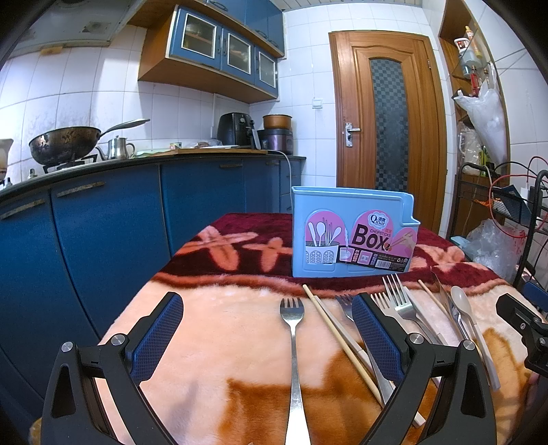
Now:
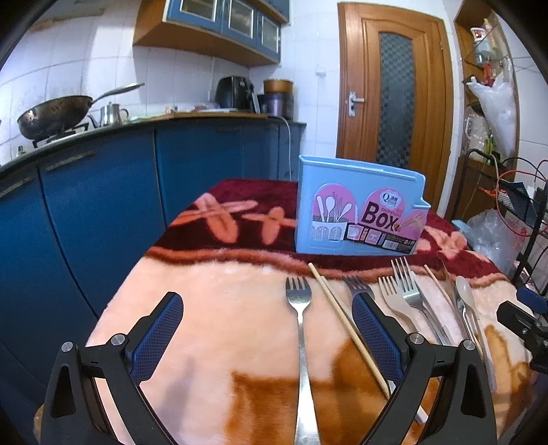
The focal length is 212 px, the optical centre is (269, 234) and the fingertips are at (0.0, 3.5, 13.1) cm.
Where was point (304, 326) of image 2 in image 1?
[297, 340]
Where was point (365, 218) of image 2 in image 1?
[356, 240]
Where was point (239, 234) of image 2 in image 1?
[239, 262]
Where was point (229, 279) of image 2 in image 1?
[228, 300]
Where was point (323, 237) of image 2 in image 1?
[317, 261]
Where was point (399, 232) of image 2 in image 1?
[390, 251]
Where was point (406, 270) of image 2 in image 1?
[398, 286]
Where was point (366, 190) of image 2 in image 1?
[354, 213]
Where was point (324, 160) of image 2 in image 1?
[314, 188]
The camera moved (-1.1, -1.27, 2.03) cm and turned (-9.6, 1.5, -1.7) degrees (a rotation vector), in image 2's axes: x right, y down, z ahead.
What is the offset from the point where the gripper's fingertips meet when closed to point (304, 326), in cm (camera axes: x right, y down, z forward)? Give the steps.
In image 1: (297, 340)
Lens distortion: too large to triangulate
Depth by eye ≈ 16.4 cm
Right of the camera ≈ 3.0 cm
Down from the camera ≈ 7.7 cm
From the fingertips = (right, down, depth) - fingertips = (3.0, 7.7, 16.4) - (0.0, 3.5, 13.1) = (3.0, 4.2, 3.3) cm
Between the fingers? no
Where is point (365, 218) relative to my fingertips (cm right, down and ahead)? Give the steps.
In image 1: (356, 240)
Lens distortion: too large to triangulate
Depth by eye ≈ 23.5 cm
Right of the camera ≈ 11.6 cm
Down from the camera ≈ -1.9 cm
From the fingertips = (right, down, depth) - fingertips = (11.6, -1.9, 23.5) - (0.0, 3.5, 13.1) = (11.6, -5.4, 10.4) cm
Between the fingers? no
